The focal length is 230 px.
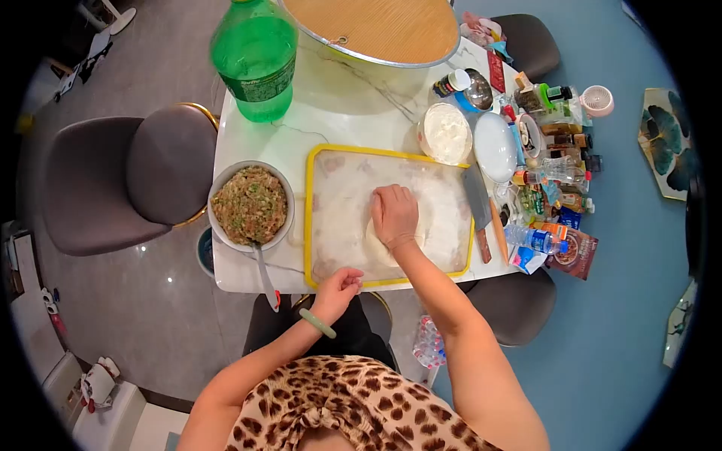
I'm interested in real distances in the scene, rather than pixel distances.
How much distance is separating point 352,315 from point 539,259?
0.663 metres

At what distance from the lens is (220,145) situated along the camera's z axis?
39.4 centimetres

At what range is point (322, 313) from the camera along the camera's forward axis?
0.356 m

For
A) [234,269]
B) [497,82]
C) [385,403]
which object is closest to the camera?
[385,403]

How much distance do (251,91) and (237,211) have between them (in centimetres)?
18.1

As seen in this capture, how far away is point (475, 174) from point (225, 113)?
0.614m

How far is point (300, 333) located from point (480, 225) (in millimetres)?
528

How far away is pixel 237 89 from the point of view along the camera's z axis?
0.228 metres

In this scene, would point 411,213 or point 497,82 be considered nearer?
point 411,213

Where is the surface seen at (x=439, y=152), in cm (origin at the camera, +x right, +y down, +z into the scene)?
(18.4, -14.9, 44.1)

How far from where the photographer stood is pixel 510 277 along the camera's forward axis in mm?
872

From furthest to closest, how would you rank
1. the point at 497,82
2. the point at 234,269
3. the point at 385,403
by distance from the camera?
the point at 497,82
the point at 234,269
the point at 385,403

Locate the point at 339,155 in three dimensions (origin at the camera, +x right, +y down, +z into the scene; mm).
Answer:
(-23, -136, 443)

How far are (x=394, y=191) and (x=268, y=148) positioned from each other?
0.856 ft

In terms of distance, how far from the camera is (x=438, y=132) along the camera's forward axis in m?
0.432

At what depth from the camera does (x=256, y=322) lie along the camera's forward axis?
2.258 ft

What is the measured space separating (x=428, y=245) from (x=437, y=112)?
30.6cm

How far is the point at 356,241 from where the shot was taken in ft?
1.571

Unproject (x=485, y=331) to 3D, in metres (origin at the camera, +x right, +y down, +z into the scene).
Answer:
(0.188, 0.151, 0.257)

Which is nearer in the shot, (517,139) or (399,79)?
(399,79)

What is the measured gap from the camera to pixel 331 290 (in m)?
0.379

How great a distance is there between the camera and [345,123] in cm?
45.4

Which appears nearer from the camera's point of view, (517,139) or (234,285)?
(234,285)
